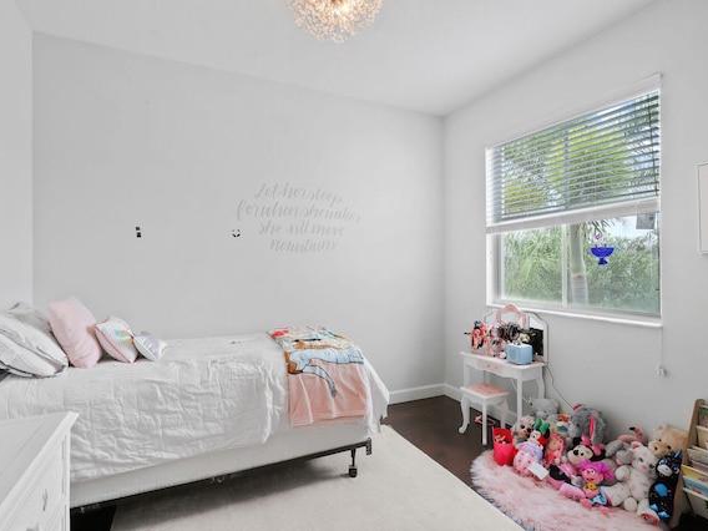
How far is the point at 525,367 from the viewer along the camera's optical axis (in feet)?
8.87

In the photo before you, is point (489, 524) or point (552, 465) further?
point (552, 465)

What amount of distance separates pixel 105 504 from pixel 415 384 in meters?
2.58

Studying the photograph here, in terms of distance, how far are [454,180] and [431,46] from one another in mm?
1372

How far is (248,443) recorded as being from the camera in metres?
2.03

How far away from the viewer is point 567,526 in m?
1.89

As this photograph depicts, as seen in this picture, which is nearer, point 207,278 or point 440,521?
point 440,521

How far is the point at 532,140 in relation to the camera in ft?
9.89

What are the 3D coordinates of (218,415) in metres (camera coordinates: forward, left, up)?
(1.98, 0.68, -0.76)

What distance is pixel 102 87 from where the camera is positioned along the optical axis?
2649 millimetres

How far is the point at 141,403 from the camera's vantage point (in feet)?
6.04

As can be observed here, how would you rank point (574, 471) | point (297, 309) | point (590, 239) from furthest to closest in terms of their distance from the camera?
point (297, 309)
point (590, 239)
point (574, 471)

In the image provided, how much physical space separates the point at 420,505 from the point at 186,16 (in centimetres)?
307

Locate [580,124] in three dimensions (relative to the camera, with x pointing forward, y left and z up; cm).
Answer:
(265, -153, 96)

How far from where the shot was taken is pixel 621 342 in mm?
2373

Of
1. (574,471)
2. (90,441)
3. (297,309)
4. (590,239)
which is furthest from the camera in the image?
(297,309)

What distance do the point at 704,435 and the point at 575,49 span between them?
240cm

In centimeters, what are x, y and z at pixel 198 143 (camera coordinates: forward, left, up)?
(291, 115, 90)

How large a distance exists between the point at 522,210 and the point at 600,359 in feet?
4.02

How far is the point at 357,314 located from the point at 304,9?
2297 millimetres

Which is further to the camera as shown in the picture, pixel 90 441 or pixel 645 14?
pixel 645 14

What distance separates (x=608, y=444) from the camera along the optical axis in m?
2.27

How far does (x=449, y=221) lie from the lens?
383 cm
